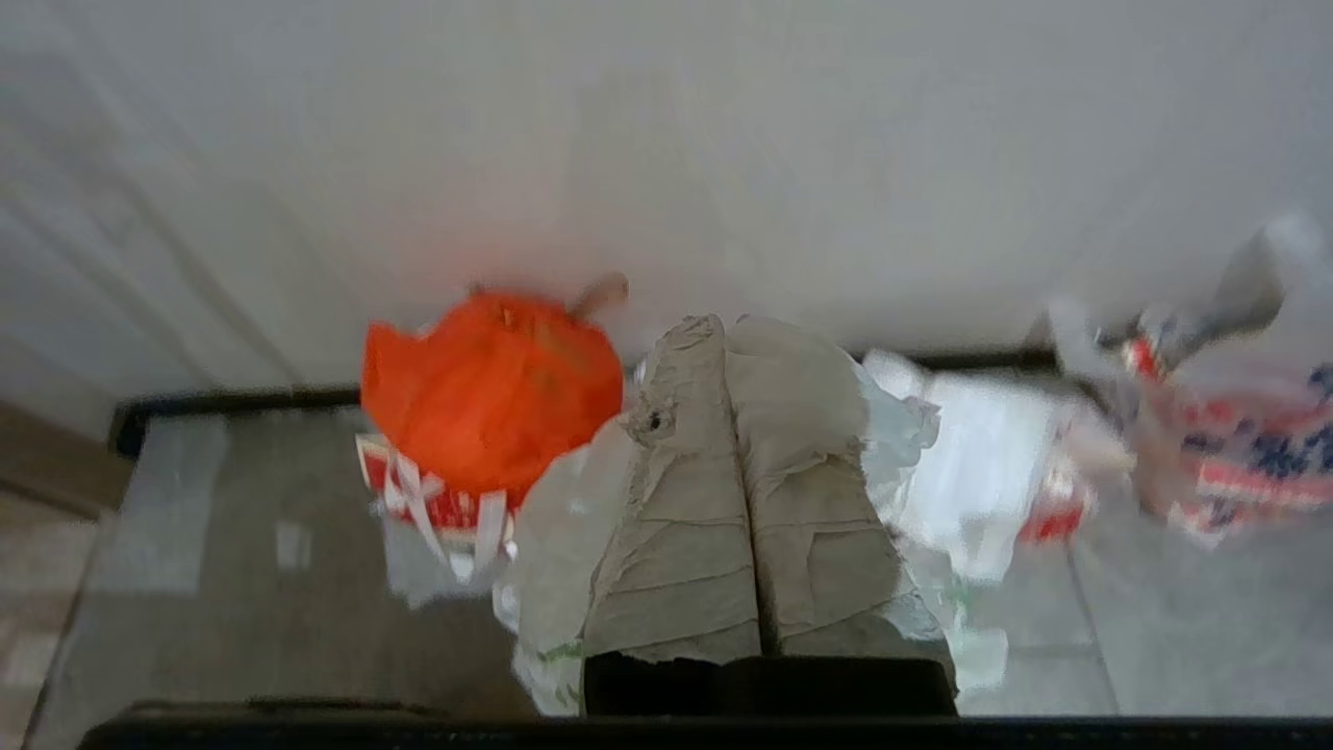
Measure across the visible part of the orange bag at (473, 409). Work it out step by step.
Actual span ≈ 22.8 cm
Edges: (387, 437), (620, 364)
Apparent span = sqrt((620 - 387)^2 + (437 - 364)^2) = 244 px
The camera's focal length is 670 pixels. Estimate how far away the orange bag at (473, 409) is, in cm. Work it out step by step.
Depth = focal length * actual span / apparent span = 670 * 22.8 / 244 = 62.6 cm
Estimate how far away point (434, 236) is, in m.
0.63
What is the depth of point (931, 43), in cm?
47.0
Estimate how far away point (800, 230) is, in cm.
65.0
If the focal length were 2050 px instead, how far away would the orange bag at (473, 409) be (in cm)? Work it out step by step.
Depth = focal length * actual span / apparent span = 2050 * 22.8 / 244 = 191.6 cm
